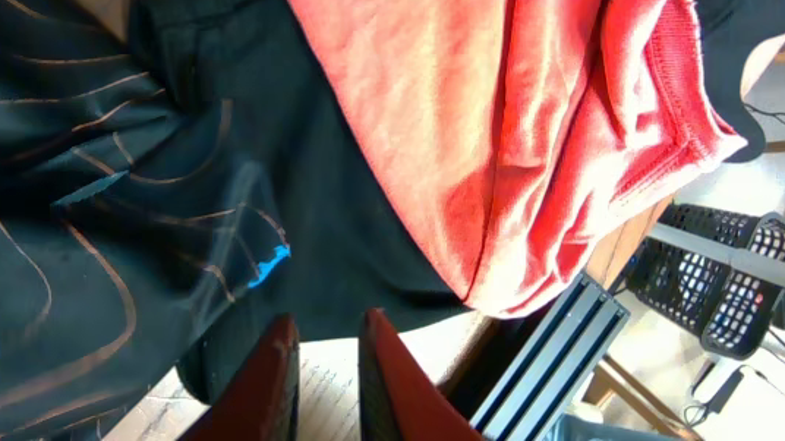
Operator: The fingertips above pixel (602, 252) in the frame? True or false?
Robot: false
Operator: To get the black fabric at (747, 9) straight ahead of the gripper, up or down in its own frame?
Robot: up
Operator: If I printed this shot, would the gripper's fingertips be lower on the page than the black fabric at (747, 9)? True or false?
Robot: true
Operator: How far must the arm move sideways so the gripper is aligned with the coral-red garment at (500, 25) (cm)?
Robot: right: 7.2 centimeters
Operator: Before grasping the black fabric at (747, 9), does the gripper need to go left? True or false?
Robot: false
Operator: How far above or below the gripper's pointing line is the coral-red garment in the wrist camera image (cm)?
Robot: up: 4.6 centimeters
